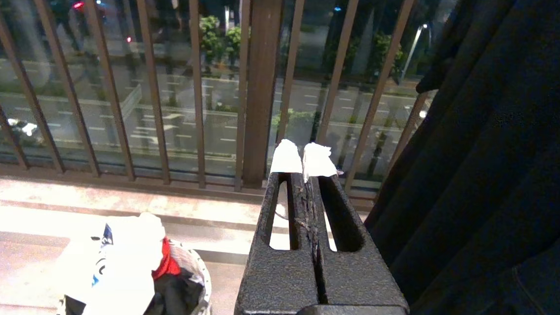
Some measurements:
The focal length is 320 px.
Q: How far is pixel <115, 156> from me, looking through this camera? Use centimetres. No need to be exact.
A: Its depth is about 110 centimetres.
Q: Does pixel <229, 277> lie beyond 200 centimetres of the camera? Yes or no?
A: No.
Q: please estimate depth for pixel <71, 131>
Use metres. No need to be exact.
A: About 1.05 metres.
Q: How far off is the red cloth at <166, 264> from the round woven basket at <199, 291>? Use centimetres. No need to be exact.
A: They're about 13 centimetres apart.
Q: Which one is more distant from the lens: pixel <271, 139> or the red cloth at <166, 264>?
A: Farther: pixel <271, 139>
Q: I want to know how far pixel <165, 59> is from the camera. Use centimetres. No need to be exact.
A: Somewhere near 86 centimetres.
